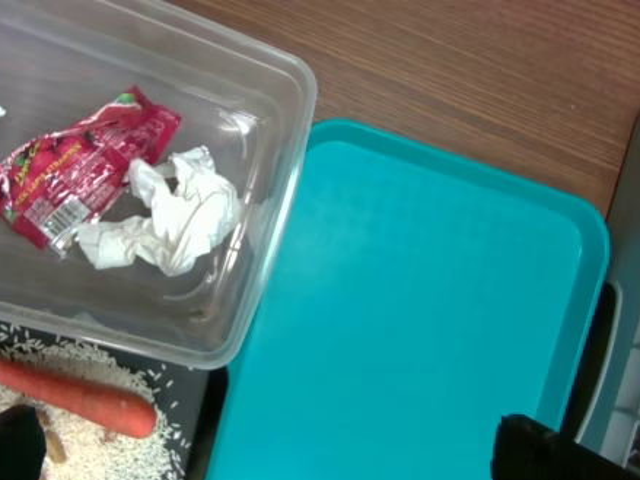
Would a gripper starting at the right edge of the image have more or less risk of hitting the teal tray at (419, 328) than one at the left edge?
more
If a printed copy of the photo were rotated by 180 degrees once, where would the teal tray at (419, 328) be, right or left?
left
